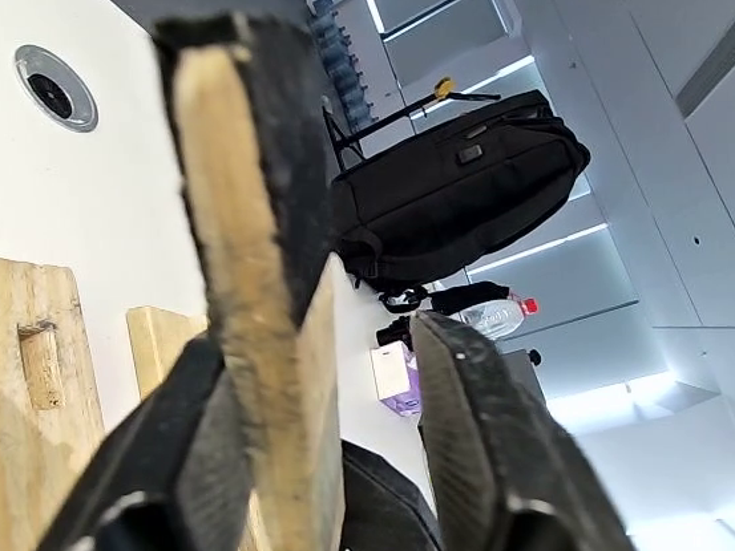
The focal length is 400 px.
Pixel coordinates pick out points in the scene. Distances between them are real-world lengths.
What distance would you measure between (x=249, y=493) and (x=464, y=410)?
0.143ft

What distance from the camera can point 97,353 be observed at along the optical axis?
0.227 meters

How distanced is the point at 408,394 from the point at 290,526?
0.676m

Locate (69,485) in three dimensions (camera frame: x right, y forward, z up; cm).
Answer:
(-12.8, 16.4, -9.0)

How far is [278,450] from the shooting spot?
6.9 centimetres

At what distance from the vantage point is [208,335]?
0.073 metres

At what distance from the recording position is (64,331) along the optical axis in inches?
7.40

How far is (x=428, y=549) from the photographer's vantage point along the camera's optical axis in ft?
0.428

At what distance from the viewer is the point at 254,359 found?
6.2 cm

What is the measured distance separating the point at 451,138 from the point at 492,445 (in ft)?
2.527

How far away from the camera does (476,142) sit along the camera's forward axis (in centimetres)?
74.2

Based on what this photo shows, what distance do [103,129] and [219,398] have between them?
32.0 cm

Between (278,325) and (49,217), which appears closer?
(278,325)

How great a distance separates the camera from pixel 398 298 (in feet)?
3.161

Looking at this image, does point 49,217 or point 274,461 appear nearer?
point 274,461

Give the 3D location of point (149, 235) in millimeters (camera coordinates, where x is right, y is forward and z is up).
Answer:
(-166, 305, 30)

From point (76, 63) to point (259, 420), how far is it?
1.151 ft

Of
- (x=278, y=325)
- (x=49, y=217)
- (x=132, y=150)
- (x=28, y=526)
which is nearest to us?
(x=278, y=325)

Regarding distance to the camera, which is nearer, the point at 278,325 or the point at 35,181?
the point at 278,325

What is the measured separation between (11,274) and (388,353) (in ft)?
2.093

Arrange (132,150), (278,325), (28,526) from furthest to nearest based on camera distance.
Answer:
(132,150), (28,526), (278,325)

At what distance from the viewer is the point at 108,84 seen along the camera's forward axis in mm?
325

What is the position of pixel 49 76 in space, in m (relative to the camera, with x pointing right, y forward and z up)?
(-0.212, 0.271, 0.133)
